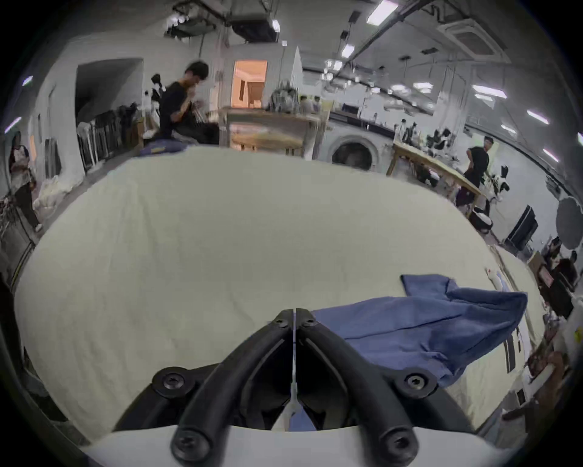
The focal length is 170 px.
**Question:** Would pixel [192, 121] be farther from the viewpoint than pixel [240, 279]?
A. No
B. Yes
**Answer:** B

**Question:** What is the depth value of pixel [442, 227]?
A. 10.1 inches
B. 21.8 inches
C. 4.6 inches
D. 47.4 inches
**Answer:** B

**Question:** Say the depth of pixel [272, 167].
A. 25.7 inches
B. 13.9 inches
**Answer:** A

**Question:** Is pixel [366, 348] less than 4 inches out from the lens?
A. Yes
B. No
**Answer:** B

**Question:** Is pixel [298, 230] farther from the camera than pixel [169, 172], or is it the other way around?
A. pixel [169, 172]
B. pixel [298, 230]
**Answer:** A

